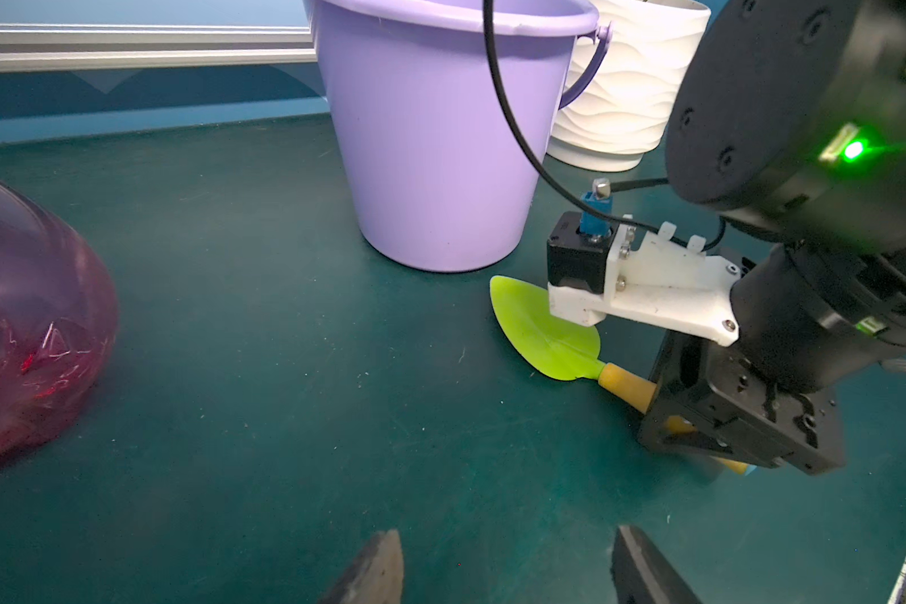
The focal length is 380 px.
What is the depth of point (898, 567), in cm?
21.2
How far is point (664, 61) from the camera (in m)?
0.424
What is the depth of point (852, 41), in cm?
8.2
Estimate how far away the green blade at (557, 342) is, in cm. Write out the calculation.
Real size ≈ 9.6 cm
Endpoints: (489, 290), (599, 374)
Apparent size = √((599 − 489)² + (374 − 290)²) = 138 px
Distance from the camera = focal length × real size / apparent size = 380 × 9.6 / 138 = 26.4 cm
